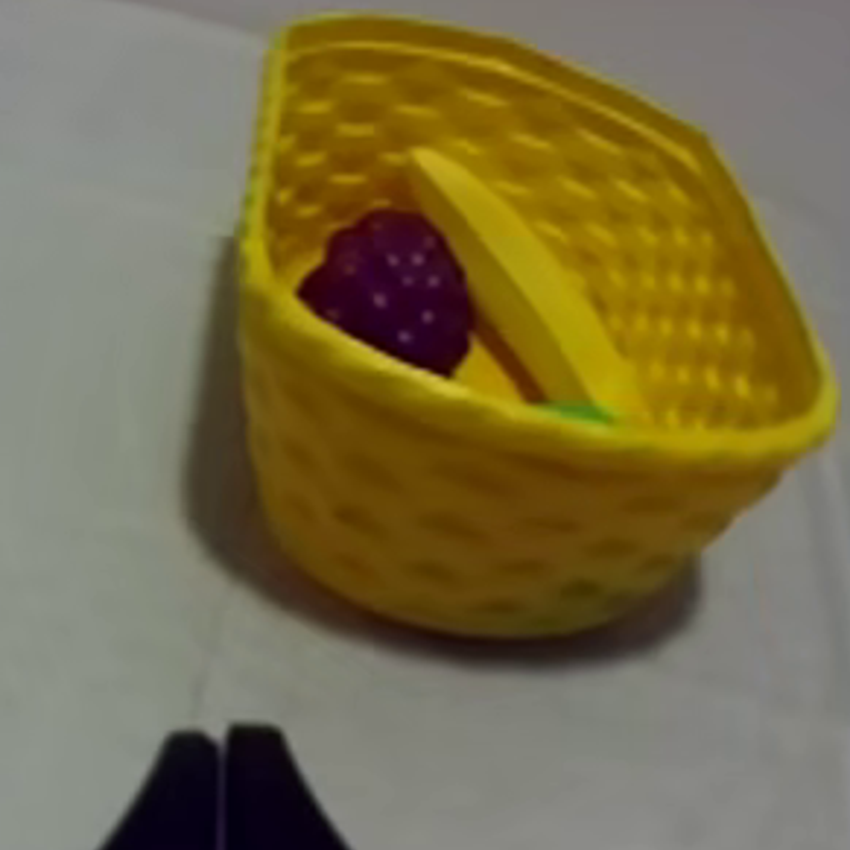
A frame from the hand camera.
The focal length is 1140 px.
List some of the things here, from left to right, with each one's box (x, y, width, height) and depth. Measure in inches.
- yellow basket: [240, 15, 598, 622]; 11.1 in
- purple toy grapes: [298, 210, 175, 167]; 14.4 in
- yellow toy banana: [409, 149, 234, 275]; 16.0 in

